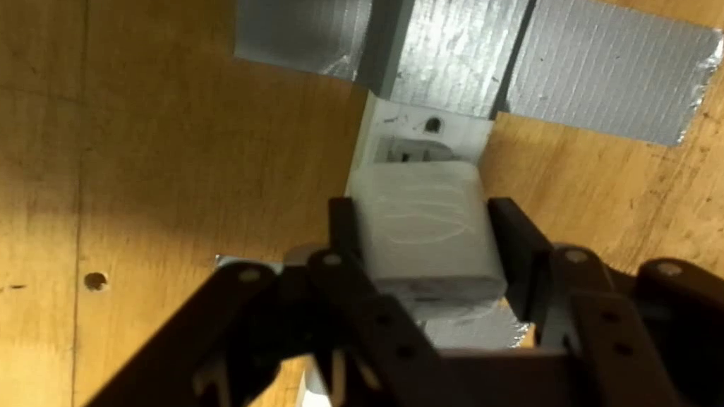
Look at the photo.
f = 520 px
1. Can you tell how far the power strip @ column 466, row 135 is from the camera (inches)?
approx. 7.3 in
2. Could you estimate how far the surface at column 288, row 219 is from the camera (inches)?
approx. 8.8 in
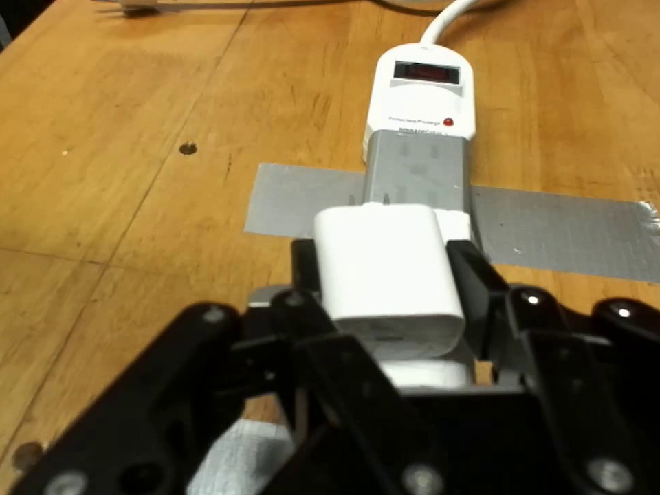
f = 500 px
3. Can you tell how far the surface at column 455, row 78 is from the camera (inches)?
approx. 9.9 in
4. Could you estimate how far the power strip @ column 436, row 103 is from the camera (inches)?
approx. 9.7 in
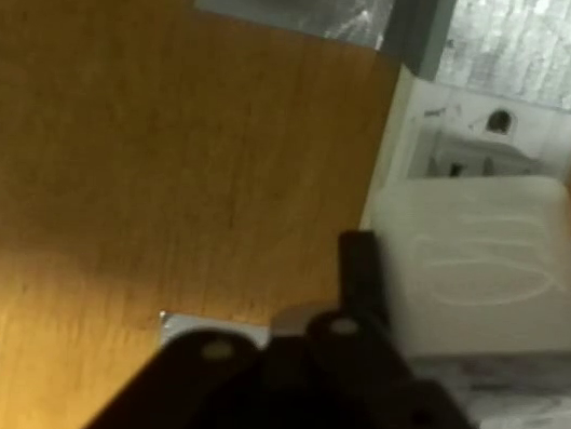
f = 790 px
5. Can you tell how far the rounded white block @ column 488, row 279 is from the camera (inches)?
approx. 5.9 in
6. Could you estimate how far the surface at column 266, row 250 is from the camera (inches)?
approx. 8.8 in
